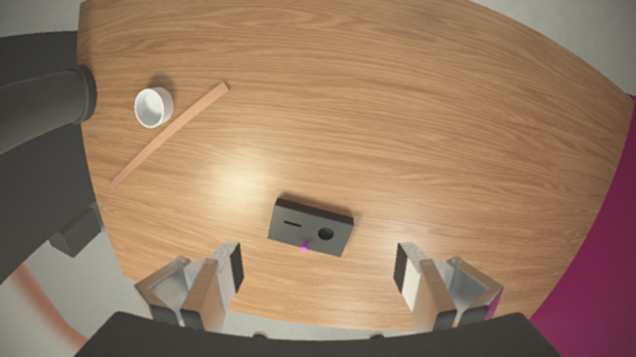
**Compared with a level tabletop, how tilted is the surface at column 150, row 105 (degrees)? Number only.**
2

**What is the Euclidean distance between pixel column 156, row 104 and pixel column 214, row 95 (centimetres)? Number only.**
8

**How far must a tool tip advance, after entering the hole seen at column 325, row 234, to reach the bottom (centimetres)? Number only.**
1

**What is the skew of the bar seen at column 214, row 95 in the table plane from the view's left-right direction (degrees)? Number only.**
30

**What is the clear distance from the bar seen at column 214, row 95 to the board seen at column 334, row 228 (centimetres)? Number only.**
14

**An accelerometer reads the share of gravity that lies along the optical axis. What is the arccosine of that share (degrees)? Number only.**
25

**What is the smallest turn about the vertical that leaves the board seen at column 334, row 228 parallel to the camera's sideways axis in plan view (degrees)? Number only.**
15

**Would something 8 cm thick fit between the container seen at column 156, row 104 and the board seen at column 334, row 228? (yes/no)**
yes

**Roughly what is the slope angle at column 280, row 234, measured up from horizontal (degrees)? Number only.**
0

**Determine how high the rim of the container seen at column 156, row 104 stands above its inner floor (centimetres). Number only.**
2

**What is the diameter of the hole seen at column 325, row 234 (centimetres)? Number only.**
2

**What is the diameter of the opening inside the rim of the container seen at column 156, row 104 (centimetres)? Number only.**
4

